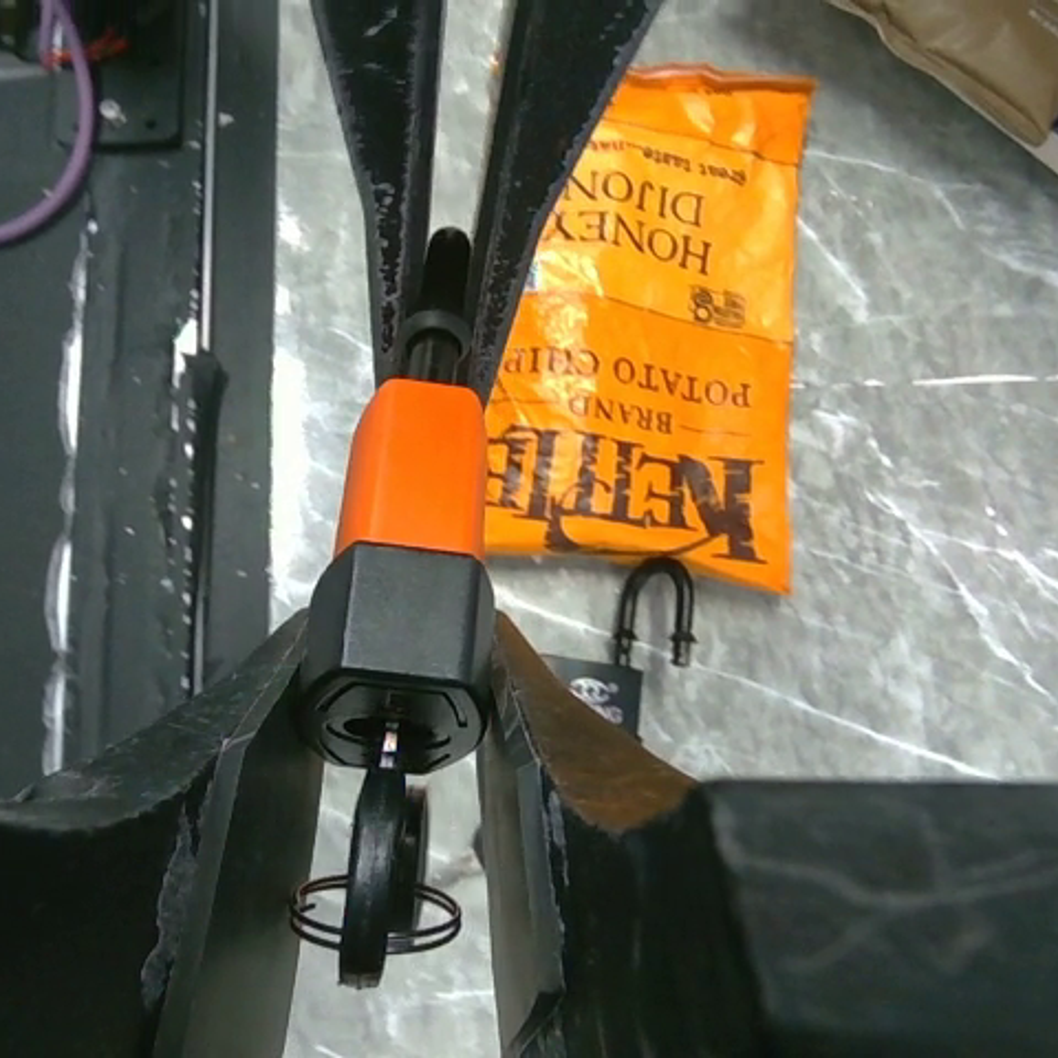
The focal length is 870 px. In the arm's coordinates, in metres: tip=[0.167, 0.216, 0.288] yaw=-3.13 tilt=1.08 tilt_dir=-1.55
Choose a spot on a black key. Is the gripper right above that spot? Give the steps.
Black key: at (384, 882)
Going straight down, the gripper lands at: (399, 632)
Gap right in the picture ≈ 0.002 m
Gap up in the picture ≈ -0.032 m
Picture right, in the arm's axes = (cos(yaw), sin(yaw)) = (cos(-3.13), sin(-3.13)) = (-1.000, -0.012)
Picture up, in the arm's axes = (-sin(yaw), cos(yaw)) = (0.012, -1.000)
Move = gap right × picture right + gap up × picture up = 0.002 × (-1.000, -0.012) + (-0.032) × (0.012, -1.000) = (-0.002, 0.032) m
Goal = tip + move = (0.167, 0.216) + (-0.002, 0.032) = (0.165, 0.248) m
Distance to move = √((-0.002)² + 0.032²) = 0.032 m
Lined up (within 0.02 m)? 0.032 ≥ 0.02, so no
